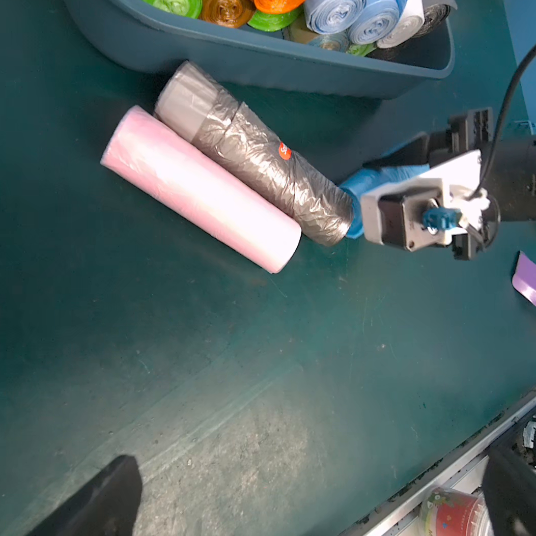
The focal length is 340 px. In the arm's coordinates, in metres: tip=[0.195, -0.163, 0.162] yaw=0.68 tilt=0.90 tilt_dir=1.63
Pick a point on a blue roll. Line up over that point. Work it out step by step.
Blue roll: at (337, 0)
Where the gripper would land: (167, 398)
Error right in the image ≈ 0.075 m
Error up in the image ≈ 0.256 m
Image right, in the arm's axes = (cos(yaw), sin(yaw)) = (cos(0.68), sin(0.68)) = (0.778, 0.629)
Image up, in the arm's axes = (-sin(yaw), cos(yaw)) = (-0.629, 0.778)
Move = error right × image right + error up × image up = 0.075 × (0.778, 0.629) + 0.256 × (-0.629, 0.778) = (-0.103, 0.246) m
Target = tip + move = (0.195, -0.163) + (-0.103, 0.246) = (0.092, 0.083) m
Distance to move = √((-0.103)² + 0.246²) = 0.267 m
Lined up to begin with (within 0.02 m)? 0.267 ≥ 0.02, so no
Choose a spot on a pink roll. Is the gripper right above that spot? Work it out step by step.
Pink roll: at (147, 152)
Where the gripper would land: (167, 398)
Error right in the image ≈ -0.031 m
Error up in the image ≈ 0.128 m
Image right, in the arm's axes = (cos(yaw), sin(yaw)) = (cos(0.68), sin(0.68)) = (0.778, 0.629)
Image up, in the arm's axes = (-sin(yaw), cos(yaw)) = (-0.629, 0.778)
Move = error right × image right + error up × image up = -0.031 × (0.778, 0.629) + 0.128 × (-0.629, 0.778) = (-0.105, 0.080) m
Target = tip + move = (0.195, -0.163) + (-0.105, 0.080) = (0.090, -0.083) m
Distance to move = √((-0.105)² + 0.080²) = 0.132 m
Lined up (within 0.02 m)? 0.132 ≥ 0.02, so no
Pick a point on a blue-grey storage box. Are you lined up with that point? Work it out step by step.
Blue-grey storage box: at (147, 38)
Where the gripper would land: (167, 398)
Error right in the image ≈ -0.040 m
Error up in the image ≈ 0.184 m
Image right, in the arm's axes = (cos(yaw), sin(yaw)) = (cos(0.68), sin(0.68)) = (0.778, 0.629)
Image up, in the arm's axes = (-sin(yaw), cos(yaw)) = (-0.629, 0.778)
Move = error right × image right + error up × image up = -0.040 × (0.778, 0.629) + 0.184 × (-0.629, 0.778) = (-0.147, 0.118) m
Target = tip + move = (0.195, -0.163) + (-0.147, 0.118) = (0.048, -0.045) m
Distance to move = √((-0.147)² + 0.118²) = 0.189 m
Lined up (within 0.02 m)? 0.189 ≥ 0.02, so no
